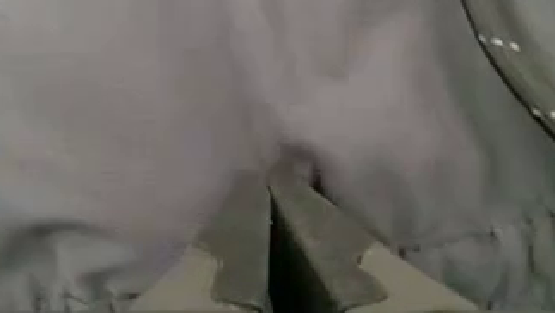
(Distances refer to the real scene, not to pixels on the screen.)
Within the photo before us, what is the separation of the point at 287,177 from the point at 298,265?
0.083 feet

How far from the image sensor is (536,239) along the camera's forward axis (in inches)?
4.47

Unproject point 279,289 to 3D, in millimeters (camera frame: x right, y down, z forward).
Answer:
(0, 20, 87)

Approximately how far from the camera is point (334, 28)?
0.12m

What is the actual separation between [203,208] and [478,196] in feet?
0.18

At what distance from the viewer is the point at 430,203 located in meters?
0.11

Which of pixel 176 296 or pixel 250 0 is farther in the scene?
pixel 250 0

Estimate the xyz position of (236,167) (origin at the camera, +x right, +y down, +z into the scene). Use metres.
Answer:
(-0.009, 0.002, 0.117)

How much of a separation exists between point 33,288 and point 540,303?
3.95 inches

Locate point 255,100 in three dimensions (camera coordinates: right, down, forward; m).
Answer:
(-0.005, -0.012, 0.116)

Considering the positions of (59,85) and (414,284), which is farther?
(59,85)

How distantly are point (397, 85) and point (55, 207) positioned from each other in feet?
0.25

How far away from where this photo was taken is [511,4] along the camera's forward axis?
0.11 m

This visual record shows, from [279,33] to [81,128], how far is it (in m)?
0.05

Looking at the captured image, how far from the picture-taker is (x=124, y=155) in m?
0.12

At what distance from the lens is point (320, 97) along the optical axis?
0.12 m

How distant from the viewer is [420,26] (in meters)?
0.12

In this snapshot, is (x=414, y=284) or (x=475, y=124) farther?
(x=475, y=124)

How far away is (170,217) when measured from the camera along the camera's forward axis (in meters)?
0.12

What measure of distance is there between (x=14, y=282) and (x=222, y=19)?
0.07 metres

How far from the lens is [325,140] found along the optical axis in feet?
0.37
